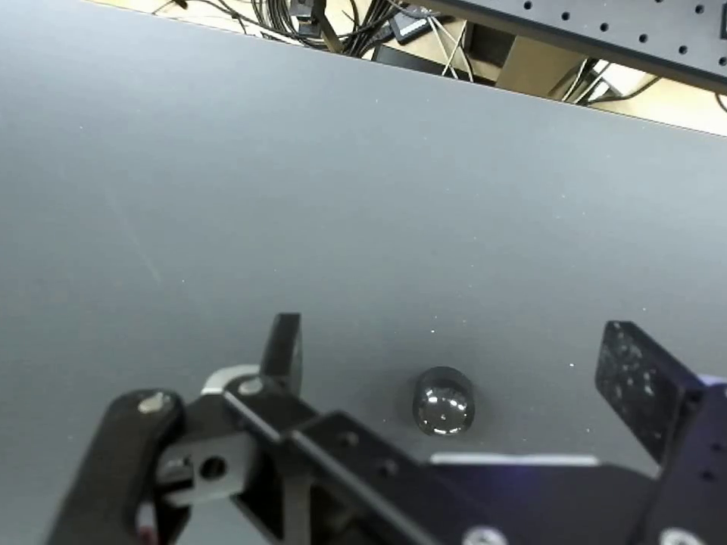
depth separation the surface at (319, 425) to the dark table @ (89, 189): 43 centimetres
the surface at (235, 278) to the surface at (204, 79) dist: 18 centimetres
